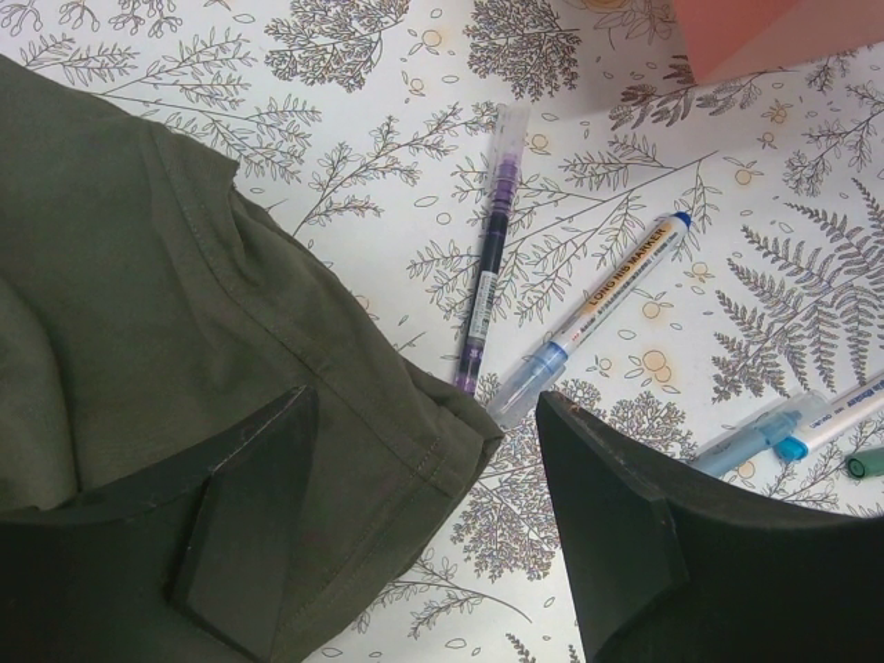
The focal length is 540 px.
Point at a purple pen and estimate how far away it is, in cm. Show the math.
Pixel: (511, 127)
Edge pixels: (468, 392), (514, 107)
Apparent span = sqrt((514 - 468)^2 + (392 - 107)^2) = 289 px
Real span: about 13.5 cm
Distance = focal length * real span / apparent span = 540 * 13.5 / 289 = 25.2 cm
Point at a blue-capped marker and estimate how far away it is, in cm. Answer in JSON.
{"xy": [535, 376], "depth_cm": 23.6}
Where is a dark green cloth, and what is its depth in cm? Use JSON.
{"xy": [163, 310], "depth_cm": 20.2}
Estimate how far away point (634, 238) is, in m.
0.26
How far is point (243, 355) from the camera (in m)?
0.20
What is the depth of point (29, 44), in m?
0.24
